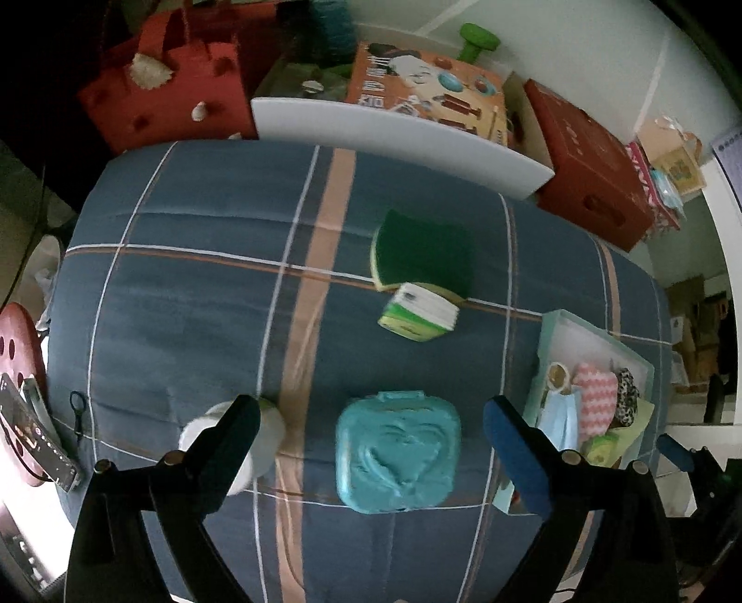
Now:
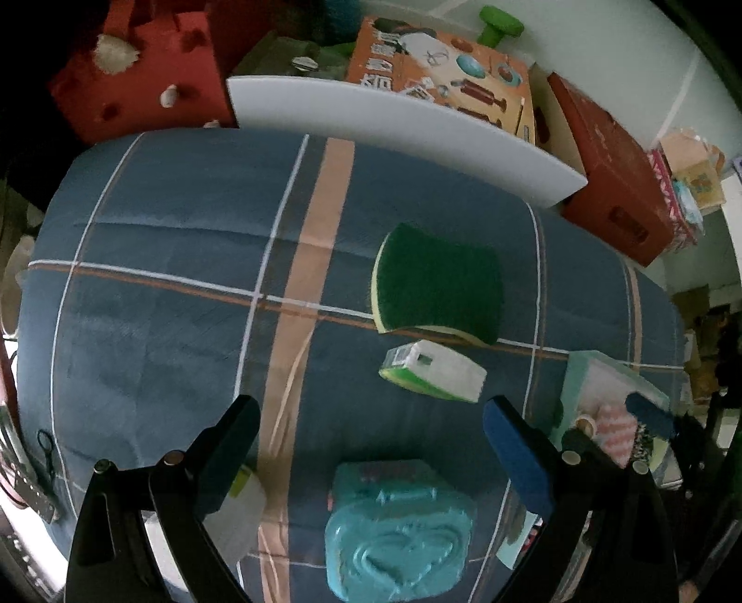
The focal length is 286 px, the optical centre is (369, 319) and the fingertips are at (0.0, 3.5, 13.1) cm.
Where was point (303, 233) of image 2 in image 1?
[318, 219]
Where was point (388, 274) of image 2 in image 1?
[383, 247]
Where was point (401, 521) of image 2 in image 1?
[396, 415]
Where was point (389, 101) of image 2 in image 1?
[382, 117]
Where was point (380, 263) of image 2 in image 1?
[377, 239]
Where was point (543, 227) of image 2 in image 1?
[514, 213]
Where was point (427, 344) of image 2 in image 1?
[411, 286]
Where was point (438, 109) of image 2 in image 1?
[422, 122]
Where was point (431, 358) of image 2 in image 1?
[414, 296]
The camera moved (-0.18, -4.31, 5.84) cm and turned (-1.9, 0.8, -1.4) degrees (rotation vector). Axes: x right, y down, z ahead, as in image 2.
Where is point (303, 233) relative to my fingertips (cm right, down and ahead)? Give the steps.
In image 1: (318, 219)
Lens distortion: too large to triangulate
Depth by eye ≈ 20.3 cm
Right of the camera ≈ -4.9 cm
Down from the camera ≈ -6.4 cm
Offset = (right, down, depth) − fingertips = (-4.9, -6.4, 20.3) − (0.0, 3.5, 13.1) = (-4.9, -9.9, 7.2) cm
Is that point where the fingertips would close? no
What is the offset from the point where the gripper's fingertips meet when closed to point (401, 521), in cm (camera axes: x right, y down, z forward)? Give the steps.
In image 1: (396, 415)
Lens distortion: too large to triangulate
Depth by eye ≈ 11.2 cm
Right of the camera ≈ 1.5 cm
Down from the camera ≈ 9.8 cm
Offset = (right, down, depth) − fingertips = (1.5, 9.8, 11.2) − (0.0, 3.5, 13.1) = (1.5, 6.3, -1.9) cm
Is that point where the fingertips would close? no
